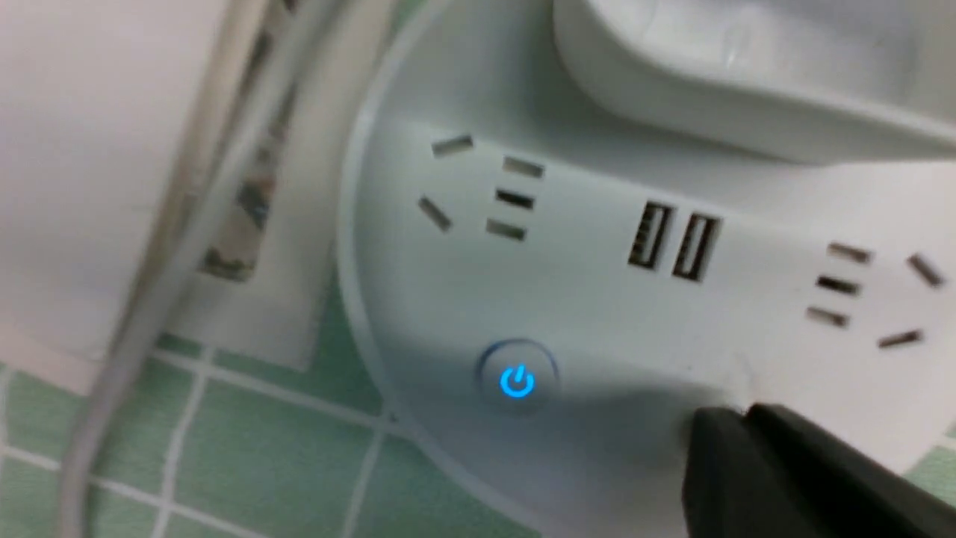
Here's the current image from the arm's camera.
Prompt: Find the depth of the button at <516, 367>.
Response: 5.3 inches

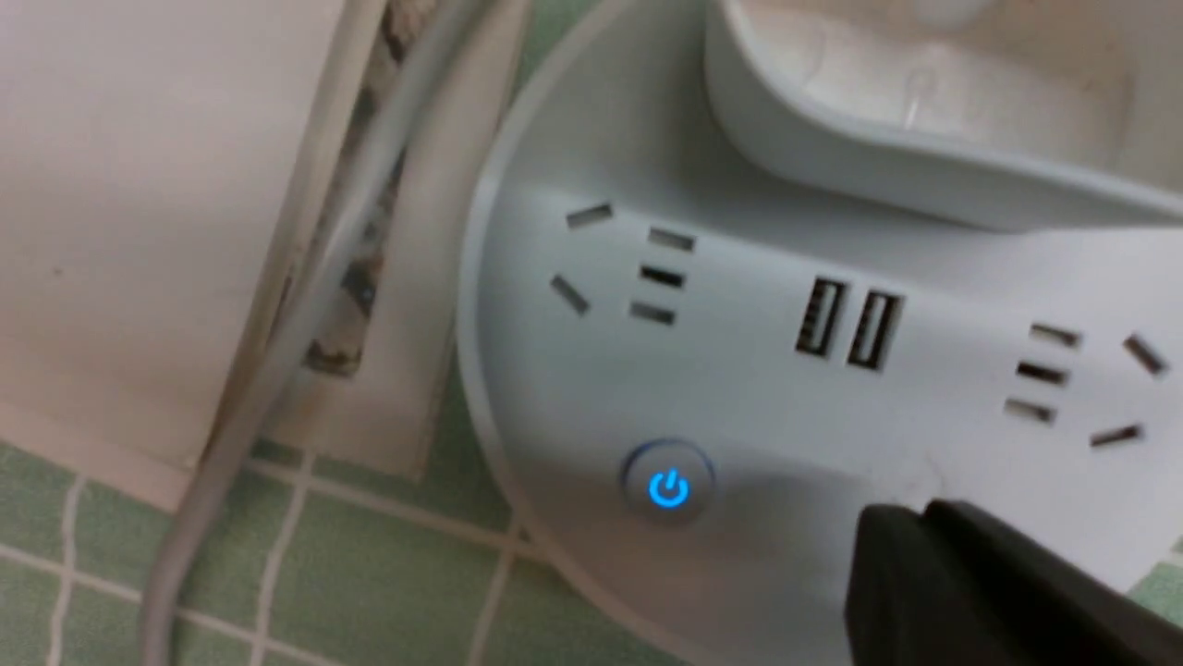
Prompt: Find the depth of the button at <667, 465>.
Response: 5.7 inches

